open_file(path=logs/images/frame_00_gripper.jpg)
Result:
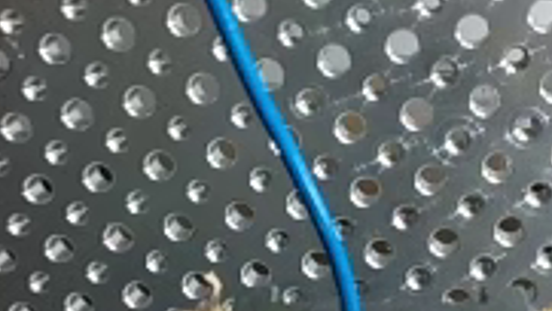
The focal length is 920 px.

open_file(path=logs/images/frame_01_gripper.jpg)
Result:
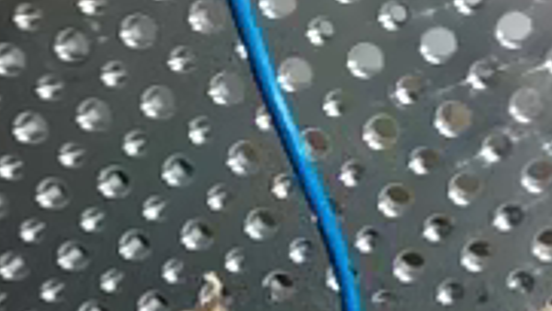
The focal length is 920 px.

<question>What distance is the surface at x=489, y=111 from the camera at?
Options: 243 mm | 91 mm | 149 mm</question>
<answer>243 mm</answer>
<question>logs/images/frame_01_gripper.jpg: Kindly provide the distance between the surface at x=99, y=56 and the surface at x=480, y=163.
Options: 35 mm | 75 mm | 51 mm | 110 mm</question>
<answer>110 mm</answer>
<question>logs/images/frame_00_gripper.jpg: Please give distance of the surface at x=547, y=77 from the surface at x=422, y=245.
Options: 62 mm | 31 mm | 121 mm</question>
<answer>62 mm</answer>
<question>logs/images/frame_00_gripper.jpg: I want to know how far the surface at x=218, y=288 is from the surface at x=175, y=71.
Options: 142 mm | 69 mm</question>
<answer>69 mm</answer>
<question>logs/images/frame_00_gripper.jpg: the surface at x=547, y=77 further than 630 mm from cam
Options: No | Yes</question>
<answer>No</answer>
